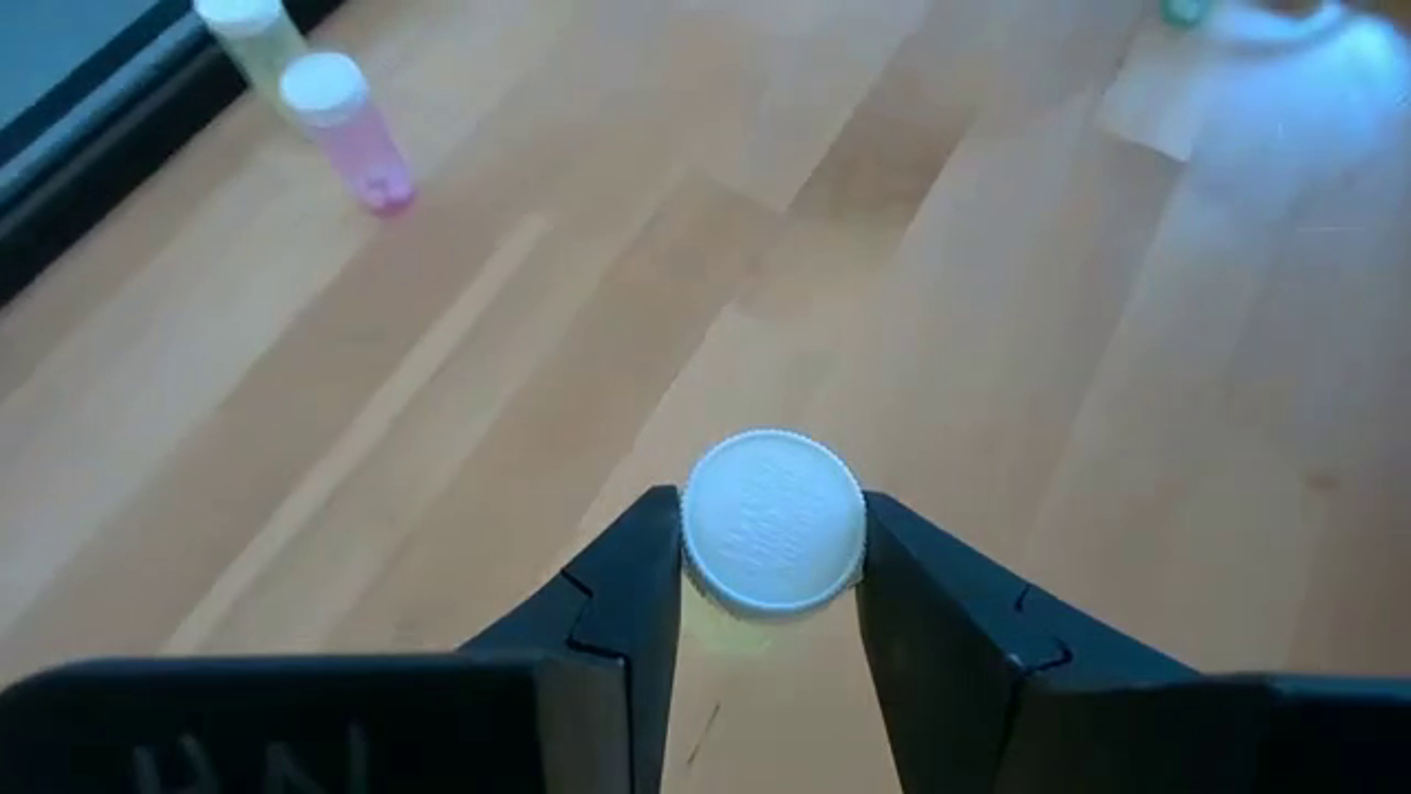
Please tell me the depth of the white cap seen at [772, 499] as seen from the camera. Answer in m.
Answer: About 0.099 metres
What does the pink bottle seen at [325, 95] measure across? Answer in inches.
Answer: About 0.9 inches
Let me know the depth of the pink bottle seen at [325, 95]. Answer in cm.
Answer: About 24.7 centimetres
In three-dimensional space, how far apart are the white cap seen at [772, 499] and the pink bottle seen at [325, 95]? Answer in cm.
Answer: About 23.9 centimetres
